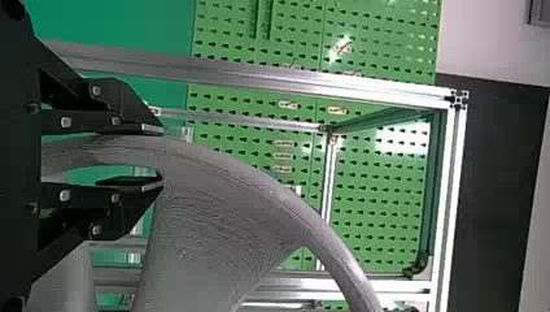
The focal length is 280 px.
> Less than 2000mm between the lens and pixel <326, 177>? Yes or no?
Yes.
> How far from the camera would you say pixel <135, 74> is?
237mm.
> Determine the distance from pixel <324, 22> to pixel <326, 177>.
741mm.
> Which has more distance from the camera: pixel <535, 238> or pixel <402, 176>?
Pixel <535, 238>.
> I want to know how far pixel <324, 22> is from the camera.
1113mm.
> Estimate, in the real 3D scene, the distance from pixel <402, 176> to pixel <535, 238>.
828mm.
